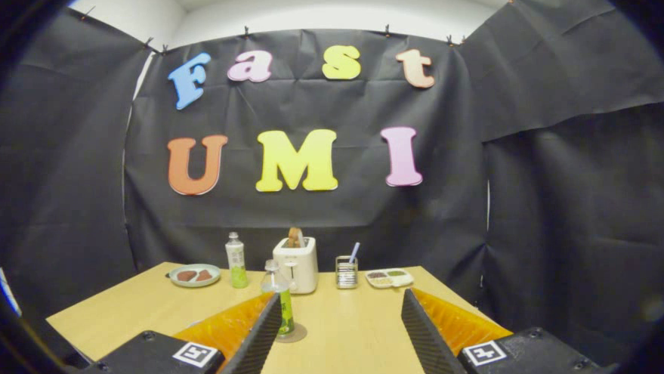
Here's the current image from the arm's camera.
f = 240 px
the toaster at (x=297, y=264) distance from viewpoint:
26.4 in
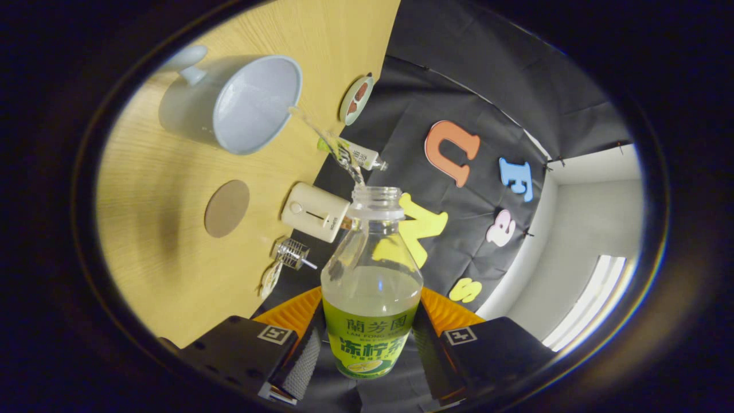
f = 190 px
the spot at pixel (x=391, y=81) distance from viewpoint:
24.8 in
